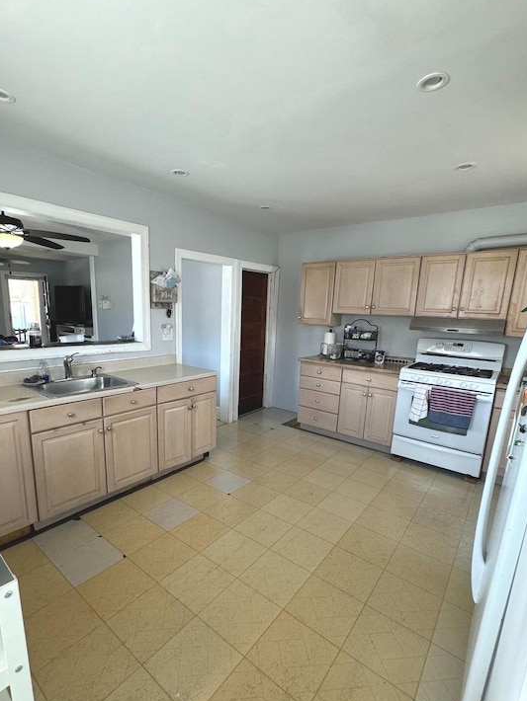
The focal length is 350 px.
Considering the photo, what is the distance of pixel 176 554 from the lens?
2067 mm

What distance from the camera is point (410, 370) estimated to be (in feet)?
11.5

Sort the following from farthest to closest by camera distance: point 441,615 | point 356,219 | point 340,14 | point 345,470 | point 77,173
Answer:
point 356,219, point 345,470, point 77,173, point 441,615, point 340,14

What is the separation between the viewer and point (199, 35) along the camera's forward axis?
4.71 feet

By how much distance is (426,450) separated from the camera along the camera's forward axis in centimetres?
344

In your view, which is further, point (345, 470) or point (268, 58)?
point (345, 470)

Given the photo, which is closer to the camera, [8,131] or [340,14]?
[340,14]

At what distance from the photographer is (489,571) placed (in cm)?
120

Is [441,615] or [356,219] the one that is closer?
[441,615]

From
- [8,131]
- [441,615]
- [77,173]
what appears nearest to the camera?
[441,615]

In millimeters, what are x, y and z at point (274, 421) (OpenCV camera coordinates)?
(137, 983, 4702)

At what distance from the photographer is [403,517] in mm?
2627

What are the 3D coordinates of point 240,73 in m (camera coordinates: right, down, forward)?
(-0.11, -1.23, 1.65)

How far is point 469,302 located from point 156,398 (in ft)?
9.99

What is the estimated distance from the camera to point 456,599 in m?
1.88

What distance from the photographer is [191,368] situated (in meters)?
3.44

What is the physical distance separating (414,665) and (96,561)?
176cm

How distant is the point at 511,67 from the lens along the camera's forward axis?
1.61 meters

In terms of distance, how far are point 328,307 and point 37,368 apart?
3172mm

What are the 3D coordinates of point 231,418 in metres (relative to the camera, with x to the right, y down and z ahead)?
(-0.43, 0.91, 4.54)

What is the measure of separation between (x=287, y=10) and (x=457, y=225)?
10.3ft

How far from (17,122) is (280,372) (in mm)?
3947

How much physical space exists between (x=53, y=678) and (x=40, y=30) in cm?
260
